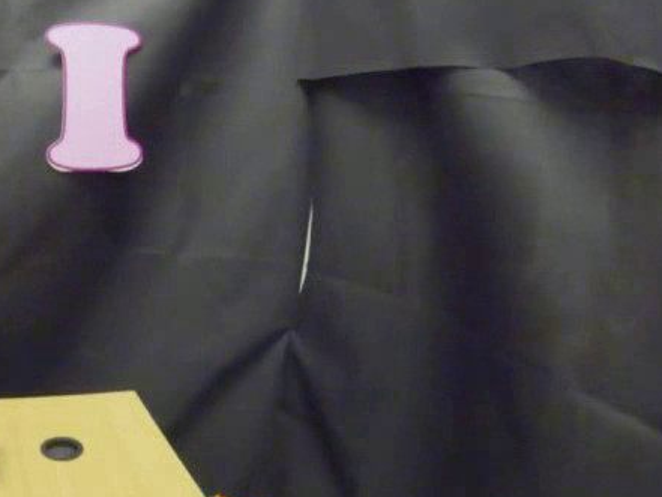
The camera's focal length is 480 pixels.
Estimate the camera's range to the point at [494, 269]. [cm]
roughly 66 cm
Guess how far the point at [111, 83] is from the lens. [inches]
roughly 28 in
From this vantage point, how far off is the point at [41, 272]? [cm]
roughly 70 cm
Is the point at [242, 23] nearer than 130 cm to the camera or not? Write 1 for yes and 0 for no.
1
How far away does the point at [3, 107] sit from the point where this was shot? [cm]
roughly 62 cm
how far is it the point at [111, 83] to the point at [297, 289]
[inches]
roughly 22 in
